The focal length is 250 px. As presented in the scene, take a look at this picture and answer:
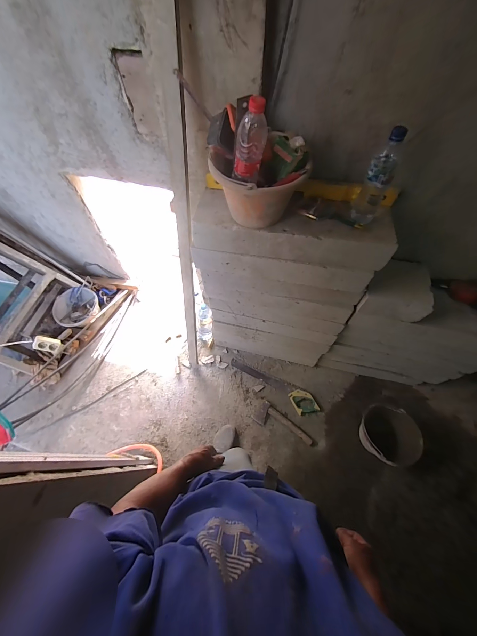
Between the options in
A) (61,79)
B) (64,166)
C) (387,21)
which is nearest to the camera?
(387,21)

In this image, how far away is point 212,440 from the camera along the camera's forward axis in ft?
4.133

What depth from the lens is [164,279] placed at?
178.1 cm

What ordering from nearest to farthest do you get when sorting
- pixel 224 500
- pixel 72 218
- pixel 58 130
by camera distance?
pixel 224 500 < pixel 58 130 < pixel 72 218

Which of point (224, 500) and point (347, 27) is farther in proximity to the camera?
point (347, 27)

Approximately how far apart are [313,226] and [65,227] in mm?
1366

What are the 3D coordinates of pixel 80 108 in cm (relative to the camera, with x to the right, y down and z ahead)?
(-51.8, -68.4, 80.6)

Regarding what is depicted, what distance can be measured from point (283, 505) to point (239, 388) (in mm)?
1052

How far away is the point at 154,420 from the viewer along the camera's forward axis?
1.315 metres

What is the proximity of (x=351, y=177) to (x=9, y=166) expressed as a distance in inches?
56.43

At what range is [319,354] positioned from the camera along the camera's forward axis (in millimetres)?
1286

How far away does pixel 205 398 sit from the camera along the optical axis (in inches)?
54.17

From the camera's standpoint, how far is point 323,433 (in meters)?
1.290

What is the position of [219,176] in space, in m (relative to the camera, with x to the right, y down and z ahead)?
(-0.047, -0.344, 0.605)

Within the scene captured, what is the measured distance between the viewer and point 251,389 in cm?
139.1

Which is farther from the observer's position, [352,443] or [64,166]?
[352,443]

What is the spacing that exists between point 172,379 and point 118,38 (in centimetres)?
133.2

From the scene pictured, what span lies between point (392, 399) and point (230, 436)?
0.892m

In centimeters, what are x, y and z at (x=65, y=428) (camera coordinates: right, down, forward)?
(-92.2, 59.0, 130.6)

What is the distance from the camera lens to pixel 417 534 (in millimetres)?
1036

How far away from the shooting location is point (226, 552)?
0.713 ft

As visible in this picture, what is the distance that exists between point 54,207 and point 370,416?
184.8cm

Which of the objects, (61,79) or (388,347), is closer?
(61,79)
